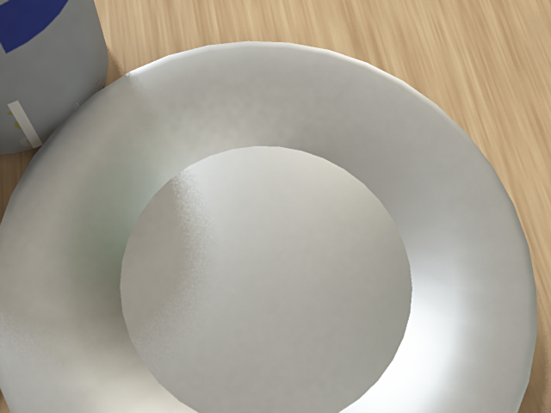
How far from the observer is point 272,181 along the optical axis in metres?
0.24

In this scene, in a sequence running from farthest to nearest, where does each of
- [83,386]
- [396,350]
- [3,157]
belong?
[3,157] → [396,350] → [83,386]

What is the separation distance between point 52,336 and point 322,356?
9.0 centimetres

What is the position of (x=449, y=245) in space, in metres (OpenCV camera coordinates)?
(0.064, 0.014, 0.226)

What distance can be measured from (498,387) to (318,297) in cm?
6.6

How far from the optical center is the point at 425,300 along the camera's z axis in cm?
22.1

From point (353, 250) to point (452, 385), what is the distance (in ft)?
0.19

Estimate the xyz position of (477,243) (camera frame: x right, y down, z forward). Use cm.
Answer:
(7.3, 1.4, 22.4)

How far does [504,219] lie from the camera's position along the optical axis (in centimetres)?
22.4

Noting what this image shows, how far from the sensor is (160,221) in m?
0.23

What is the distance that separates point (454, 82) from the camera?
0.27m

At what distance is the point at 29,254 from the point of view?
0.679 ft

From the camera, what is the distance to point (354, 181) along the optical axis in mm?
239

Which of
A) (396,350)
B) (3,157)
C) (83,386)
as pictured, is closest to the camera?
(83,386)

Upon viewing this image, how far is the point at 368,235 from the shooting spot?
0.23 m

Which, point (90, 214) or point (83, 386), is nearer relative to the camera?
point (83, 386)

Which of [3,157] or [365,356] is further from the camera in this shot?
[3,157]

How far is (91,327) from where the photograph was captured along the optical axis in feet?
0.68

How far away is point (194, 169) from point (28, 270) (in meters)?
0.07

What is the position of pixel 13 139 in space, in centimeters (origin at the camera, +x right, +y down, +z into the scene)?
(-9.5, -2.4, 22.2)

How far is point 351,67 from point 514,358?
0.404ft

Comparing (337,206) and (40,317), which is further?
(337,206)

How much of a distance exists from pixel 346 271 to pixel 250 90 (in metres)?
0.08
